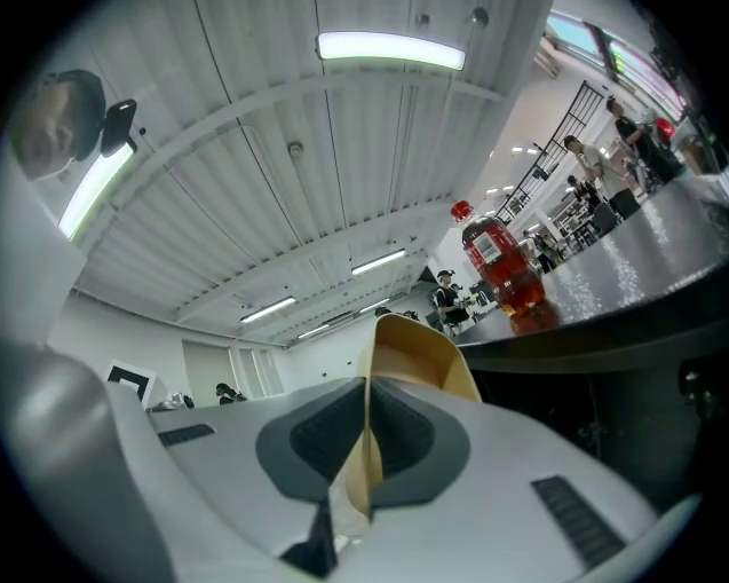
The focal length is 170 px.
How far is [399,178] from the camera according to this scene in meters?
2.08

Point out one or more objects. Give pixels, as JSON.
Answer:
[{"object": "container", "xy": [402, 363]}]

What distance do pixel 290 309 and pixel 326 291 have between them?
3.319 ft

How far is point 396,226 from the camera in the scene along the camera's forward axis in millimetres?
3035

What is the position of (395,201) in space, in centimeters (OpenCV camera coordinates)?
(47.2, -139.2, 245.2)

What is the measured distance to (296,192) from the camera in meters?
1.68

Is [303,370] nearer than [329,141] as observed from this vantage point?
No

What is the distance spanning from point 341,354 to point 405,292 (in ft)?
9.95

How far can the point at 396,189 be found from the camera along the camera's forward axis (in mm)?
2247

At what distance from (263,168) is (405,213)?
6.973 feet

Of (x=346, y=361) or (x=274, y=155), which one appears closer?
(x=274, y=155)

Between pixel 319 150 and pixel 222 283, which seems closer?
pixel 319 150

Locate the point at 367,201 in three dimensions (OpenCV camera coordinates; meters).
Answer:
(0.046, -1.263, 2.246)

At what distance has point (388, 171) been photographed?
1.91m

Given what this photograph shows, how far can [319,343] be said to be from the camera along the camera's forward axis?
226.82 inches

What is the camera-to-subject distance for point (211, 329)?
3.11m

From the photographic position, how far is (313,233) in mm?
2335

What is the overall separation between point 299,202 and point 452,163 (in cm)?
230.0
